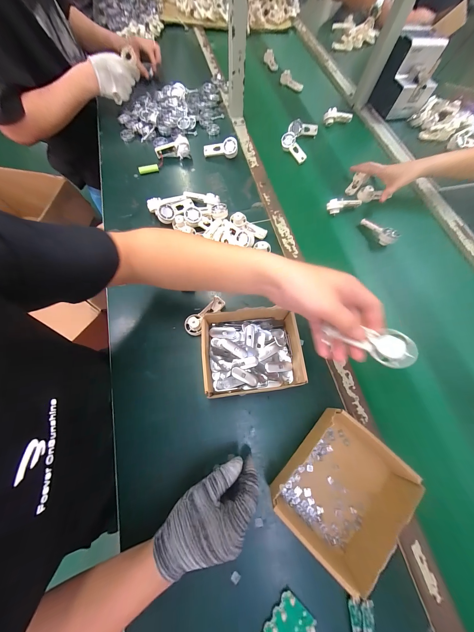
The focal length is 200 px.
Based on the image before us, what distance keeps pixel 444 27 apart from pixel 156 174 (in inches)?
39.82

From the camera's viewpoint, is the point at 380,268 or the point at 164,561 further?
the point at 380,268

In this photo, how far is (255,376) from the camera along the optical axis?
1.217 ft

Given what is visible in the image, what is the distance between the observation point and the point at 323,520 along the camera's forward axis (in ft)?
0.99

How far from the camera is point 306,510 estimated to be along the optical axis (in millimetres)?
306

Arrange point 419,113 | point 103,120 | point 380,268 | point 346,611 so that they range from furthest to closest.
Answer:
point 419,113, point 103,120, point 380,268, point 346,611

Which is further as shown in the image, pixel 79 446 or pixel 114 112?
pixel 114 112

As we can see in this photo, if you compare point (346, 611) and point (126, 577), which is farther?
point (346, 611)

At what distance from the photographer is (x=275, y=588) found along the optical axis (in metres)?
0.28

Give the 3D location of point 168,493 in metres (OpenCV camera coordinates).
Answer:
(-0.100, 0.259, 0.293)

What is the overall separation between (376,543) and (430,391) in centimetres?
34.1

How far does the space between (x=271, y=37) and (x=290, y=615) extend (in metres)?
1.72

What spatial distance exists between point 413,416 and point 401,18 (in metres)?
1.02

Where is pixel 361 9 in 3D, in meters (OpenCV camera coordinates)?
(0.552, -1.356, 0.889)

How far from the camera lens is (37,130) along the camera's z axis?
52.4cm

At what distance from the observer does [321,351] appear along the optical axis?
270mm

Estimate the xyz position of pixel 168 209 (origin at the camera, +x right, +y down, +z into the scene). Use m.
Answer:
(-0.157, -0.245, 0.459)

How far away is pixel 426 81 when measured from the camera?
1.947 feet

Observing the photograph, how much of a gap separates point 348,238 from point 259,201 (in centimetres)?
25.1

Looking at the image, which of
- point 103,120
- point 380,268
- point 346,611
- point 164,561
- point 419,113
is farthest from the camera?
point 419,113

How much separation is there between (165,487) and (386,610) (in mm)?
344

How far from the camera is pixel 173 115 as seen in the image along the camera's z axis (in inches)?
22.62

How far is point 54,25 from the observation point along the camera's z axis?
49.2 centimetres
